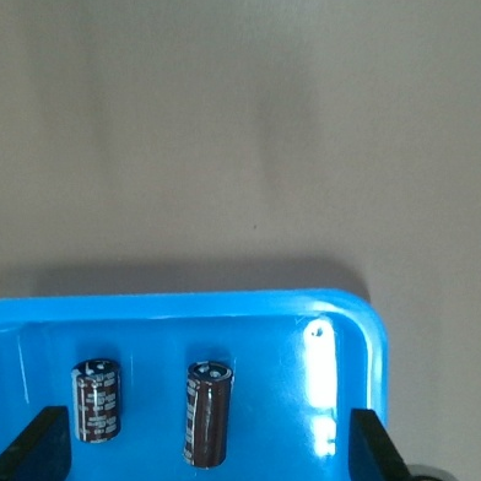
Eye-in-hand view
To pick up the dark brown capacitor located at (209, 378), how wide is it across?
roughly 2.5 cm
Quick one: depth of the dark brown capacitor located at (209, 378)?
roughly 29.2 cm
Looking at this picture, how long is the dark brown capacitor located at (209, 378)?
roughly 6.5 cm
